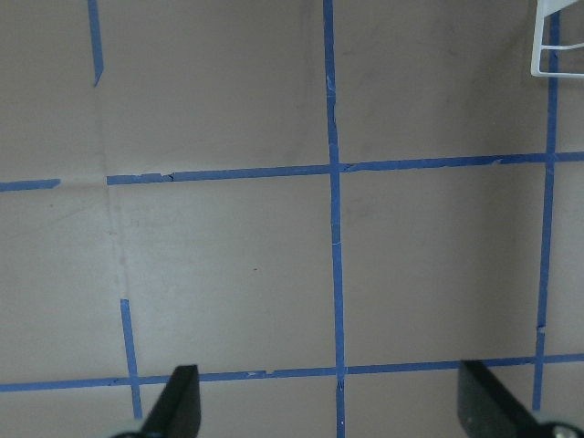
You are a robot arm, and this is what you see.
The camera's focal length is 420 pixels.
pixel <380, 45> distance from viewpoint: 44.5 cm
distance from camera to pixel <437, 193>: 47.2 cm
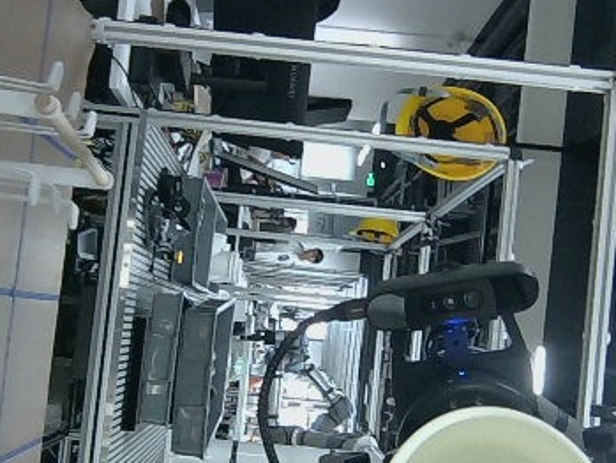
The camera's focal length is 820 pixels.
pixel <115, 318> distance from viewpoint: 192.3 cm
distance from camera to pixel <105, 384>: 190.1 cm
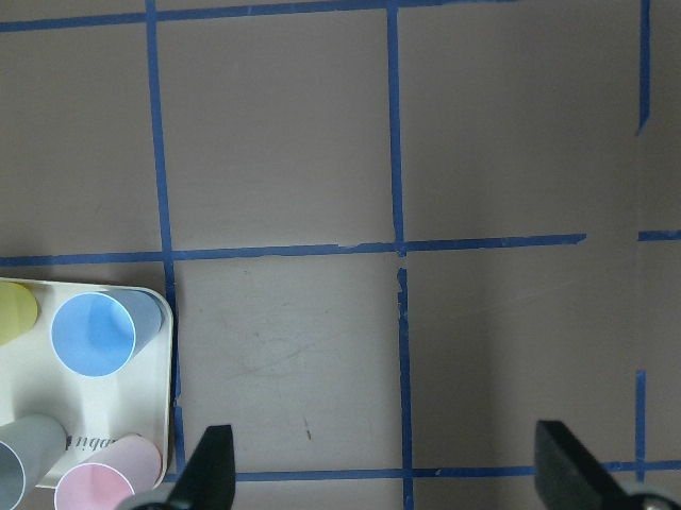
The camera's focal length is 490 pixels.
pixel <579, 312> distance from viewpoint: 50.0 cm
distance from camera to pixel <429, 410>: 51.3 cm
